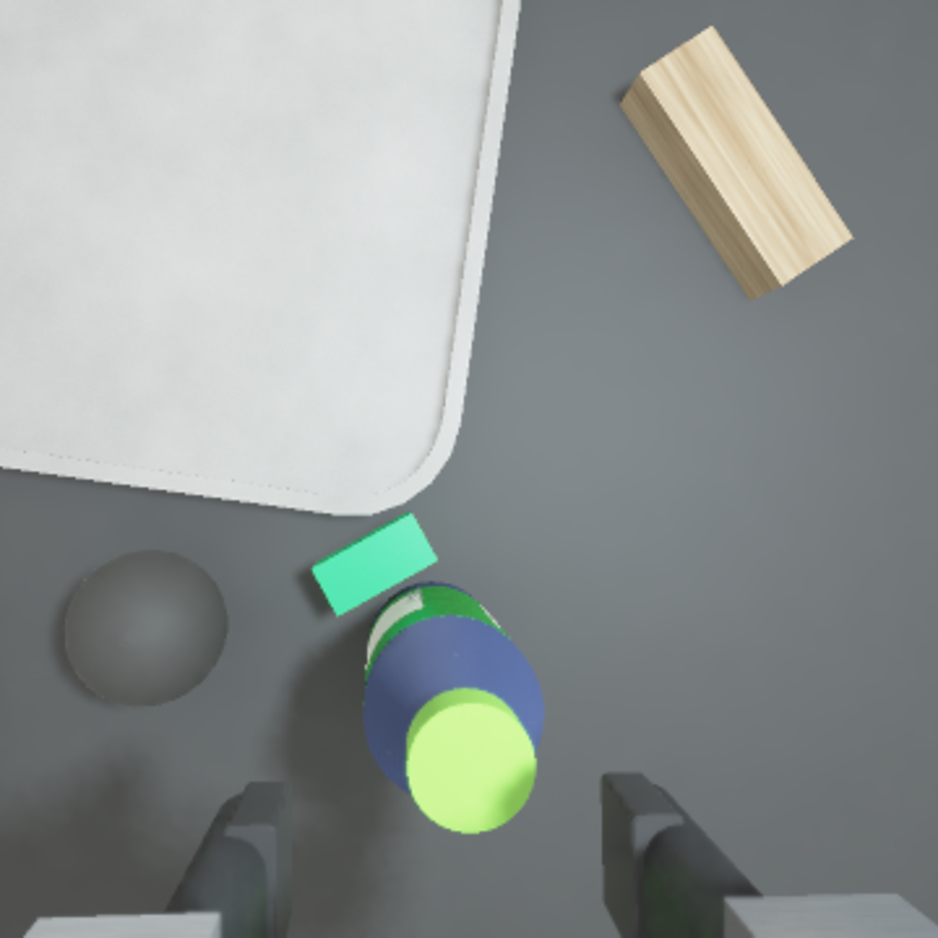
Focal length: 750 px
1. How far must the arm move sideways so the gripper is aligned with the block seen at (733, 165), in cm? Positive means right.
12.3
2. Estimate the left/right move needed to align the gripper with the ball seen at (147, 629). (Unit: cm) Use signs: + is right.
-9.3
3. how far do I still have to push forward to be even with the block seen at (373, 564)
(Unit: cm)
13.6
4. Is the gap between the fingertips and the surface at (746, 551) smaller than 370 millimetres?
yes
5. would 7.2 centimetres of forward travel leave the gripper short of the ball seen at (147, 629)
yes
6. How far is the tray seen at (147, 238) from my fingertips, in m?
0.258
